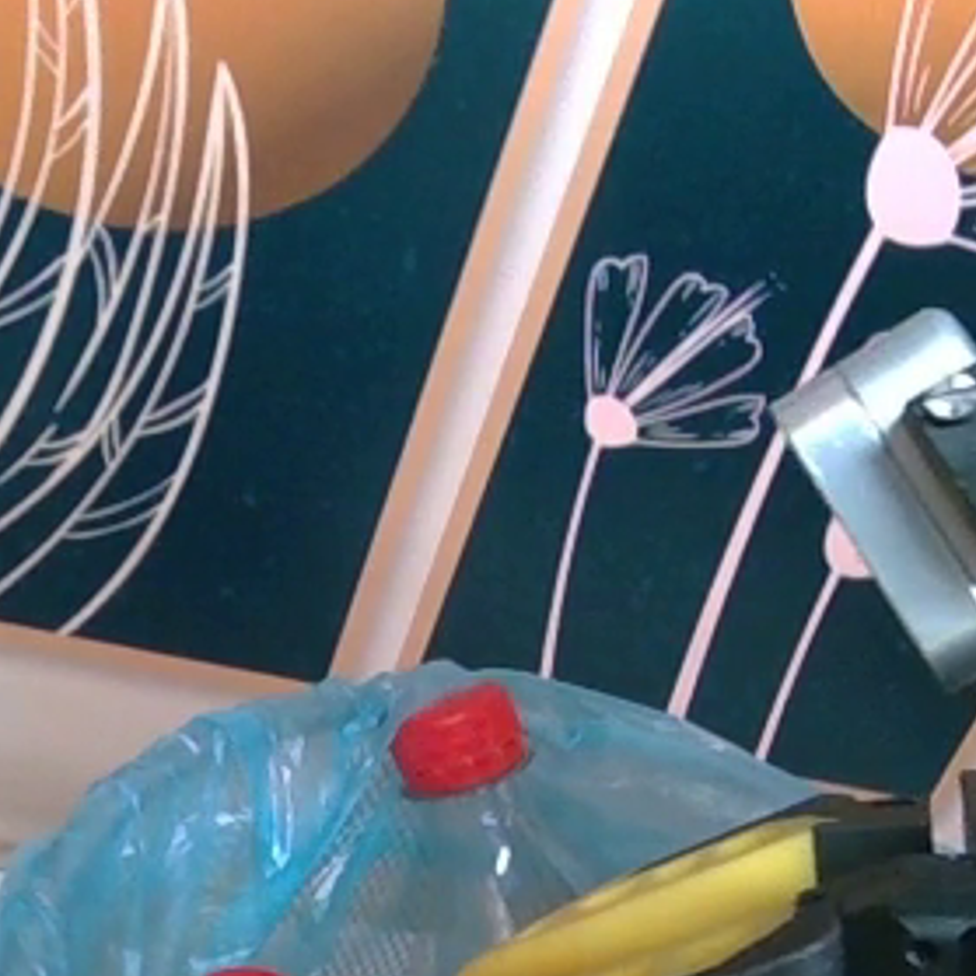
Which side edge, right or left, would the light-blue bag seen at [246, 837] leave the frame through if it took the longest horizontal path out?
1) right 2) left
1) right

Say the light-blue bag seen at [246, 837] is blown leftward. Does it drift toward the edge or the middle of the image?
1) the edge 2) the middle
1) the edge

